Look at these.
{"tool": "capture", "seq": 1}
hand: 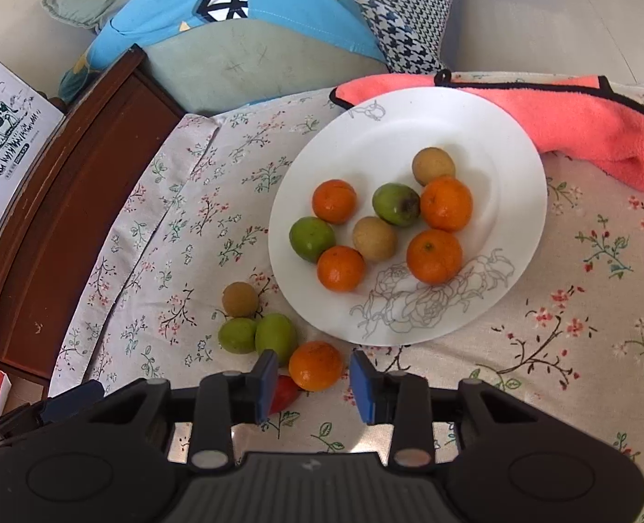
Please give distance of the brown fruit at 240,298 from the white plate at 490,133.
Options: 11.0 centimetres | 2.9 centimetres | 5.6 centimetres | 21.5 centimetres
21.5 centimetres
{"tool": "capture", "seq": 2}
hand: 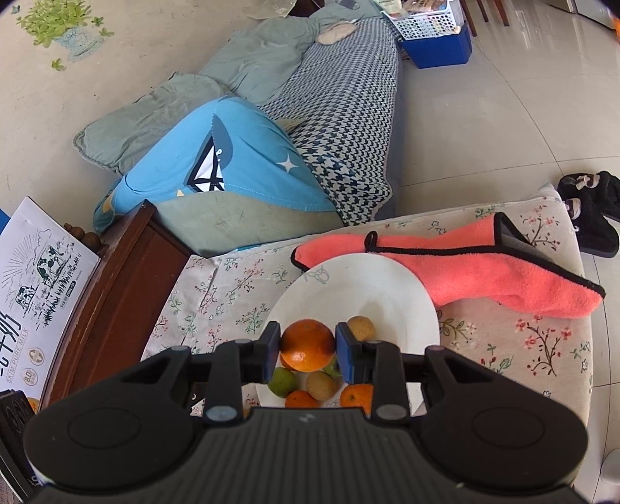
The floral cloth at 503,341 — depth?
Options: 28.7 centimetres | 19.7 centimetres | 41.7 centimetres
19.7 centimetres
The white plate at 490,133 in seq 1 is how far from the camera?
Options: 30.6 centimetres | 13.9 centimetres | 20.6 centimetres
20.6 centimetres
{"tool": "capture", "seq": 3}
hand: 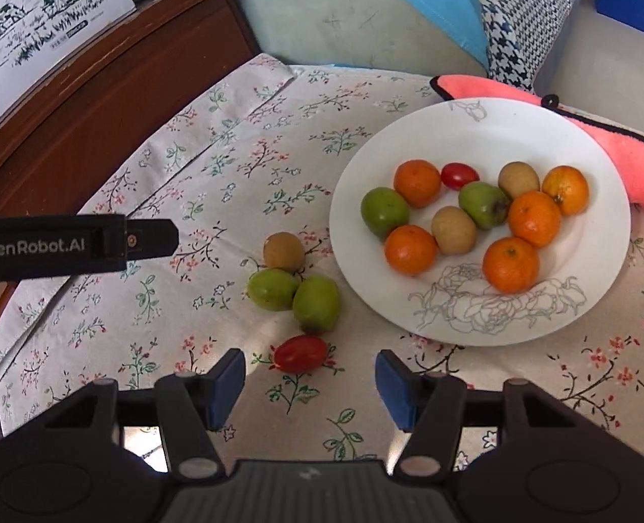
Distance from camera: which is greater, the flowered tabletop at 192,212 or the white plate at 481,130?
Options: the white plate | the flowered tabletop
the flowered tabletop
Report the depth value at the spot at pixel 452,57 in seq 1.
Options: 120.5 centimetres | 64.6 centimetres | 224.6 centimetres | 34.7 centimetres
64.6 centimetres
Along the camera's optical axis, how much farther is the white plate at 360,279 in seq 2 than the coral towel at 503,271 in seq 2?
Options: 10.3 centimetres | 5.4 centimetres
10.3 centimetres
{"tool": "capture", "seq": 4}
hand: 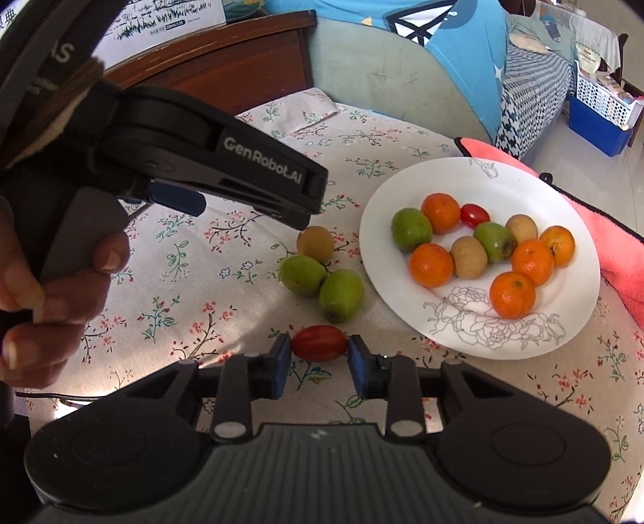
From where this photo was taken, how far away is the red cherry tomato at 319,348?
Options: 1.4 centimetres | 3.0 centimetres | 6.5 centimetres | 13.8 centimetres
13.8 centimetres
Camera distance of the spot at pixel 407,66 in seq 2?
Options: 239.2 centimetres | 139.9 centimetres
139.9 centimetres
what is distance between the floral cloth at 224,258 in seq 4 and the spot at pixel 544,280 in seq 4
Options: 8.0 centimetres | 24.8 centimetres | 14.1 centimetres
24.8 centimetres
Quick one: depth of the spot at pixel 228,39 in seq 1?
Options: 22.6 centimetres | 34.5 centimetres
34.5 centimetres
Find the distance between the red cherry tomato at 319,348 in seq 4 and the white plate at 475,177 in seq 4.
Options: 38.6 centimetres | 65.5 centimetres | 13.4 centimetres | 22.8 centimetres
22.8 centimetres
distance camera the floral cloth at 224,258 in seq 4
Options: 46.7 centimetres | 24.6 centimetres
24.6 centimetres
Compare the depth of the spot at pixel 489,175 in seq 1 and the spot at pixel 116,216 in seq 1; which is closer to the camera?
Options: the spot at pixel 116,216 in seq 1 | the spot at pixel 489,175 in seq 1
the spot at pixel 489,175 in seq 1
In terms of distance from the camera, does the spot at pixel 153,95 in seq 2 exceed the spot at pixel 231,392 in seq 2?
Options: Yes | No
Yes
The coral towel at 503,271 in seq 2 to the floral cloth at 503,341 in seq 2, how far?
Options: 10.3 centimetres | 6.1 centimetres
6.1 centimetres
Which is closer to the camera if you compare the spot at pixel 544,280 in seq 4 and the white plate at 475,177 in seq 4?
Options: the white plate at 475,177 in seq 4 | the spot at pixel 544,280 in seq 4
the spot at pixel 544,280 in seq 4
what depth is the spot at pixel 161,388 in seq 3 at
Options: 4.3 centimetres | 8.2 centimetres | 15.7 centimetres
8.2 centimetres
